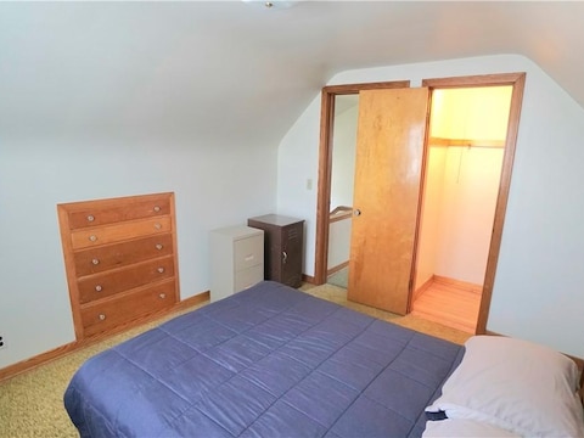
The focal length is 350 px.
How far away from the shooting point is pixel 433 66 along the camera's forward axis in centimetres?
264

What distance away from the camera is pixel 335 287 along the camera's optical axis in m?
3.74

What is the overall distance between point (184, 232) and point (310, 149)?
4.91 ft

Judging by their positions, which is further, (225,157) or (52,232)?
(225,157)

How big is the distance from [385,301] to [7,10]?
3.14m

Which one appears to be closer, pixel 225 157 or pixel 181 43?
pixel 181 43

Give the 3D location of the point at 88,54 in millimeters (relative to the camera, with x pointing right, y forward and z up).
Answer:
(-1045, 1828, 849)

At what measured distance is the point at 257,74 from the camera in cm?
263

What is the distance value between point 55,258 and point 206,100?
1.52m

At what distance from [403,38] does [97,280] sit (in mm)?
2707

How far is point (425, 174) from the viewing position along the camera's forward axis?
2.86 metres

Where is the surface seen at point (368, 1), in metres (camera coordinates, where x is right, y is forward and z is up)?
(0.37, 1.64, 1.04)

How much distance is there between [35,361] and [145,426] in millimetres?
1692

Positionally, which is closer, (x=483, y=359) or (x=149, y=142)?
(x=483, y=359)

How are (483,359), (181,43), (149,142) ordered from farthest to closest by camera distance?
(149,142) > (181,43) > (483,359)

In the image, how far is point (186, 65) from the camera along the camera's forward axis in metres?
2.21

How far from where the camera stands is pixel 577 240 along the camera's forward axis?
2.25 m

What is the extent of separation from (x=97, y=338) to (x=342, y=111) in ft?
11.6

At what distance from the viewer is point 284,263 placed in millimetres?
3484

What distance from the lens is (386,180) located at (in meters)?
3.01

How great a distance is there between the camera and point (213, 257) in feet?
10.8

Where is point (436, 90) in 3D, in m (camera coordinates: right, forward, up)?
(1.20, 2.82, 1.07)

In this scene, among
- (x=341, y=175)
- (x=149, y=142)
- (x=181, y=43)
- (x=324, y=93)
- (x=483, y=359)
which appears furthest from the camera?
(x=341, y=175)
